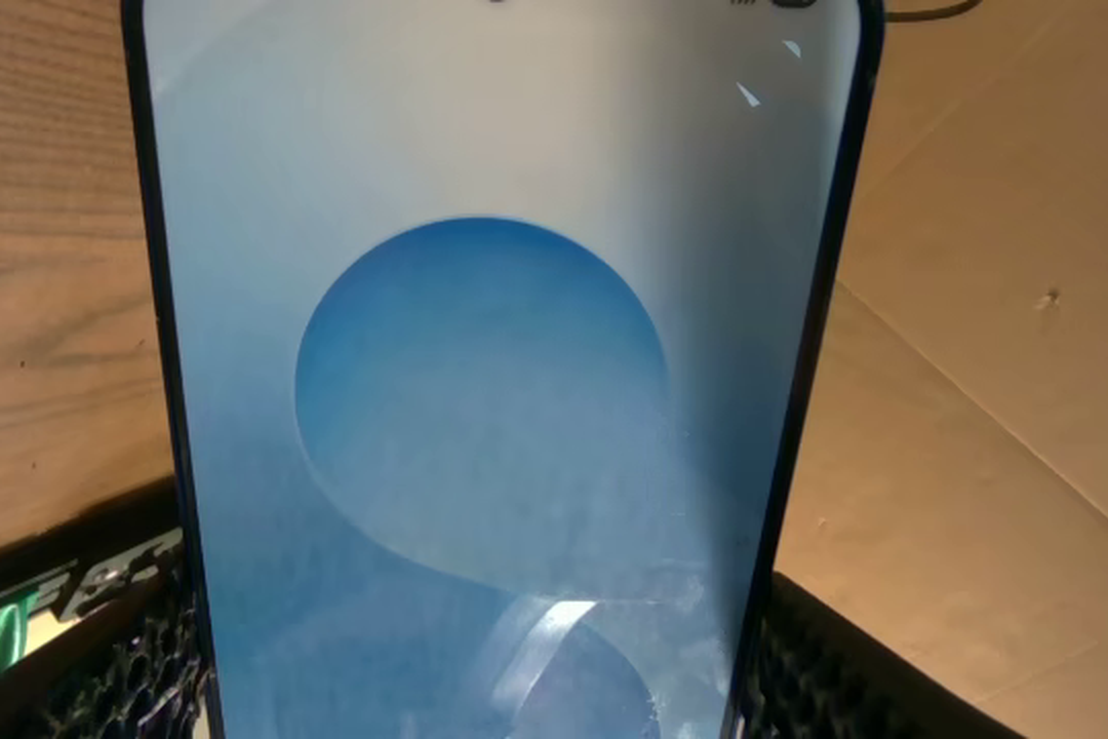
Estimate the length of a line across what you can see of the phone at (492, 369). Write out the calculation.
True span ≈ 7.4 cm
Edges: (167, 369), (813, 369)
Span in the image = 813 − 167 = 646 px
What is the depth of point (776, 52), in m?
0.064
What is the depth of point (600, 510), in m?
0.080
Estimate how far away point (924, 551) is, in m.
0.747
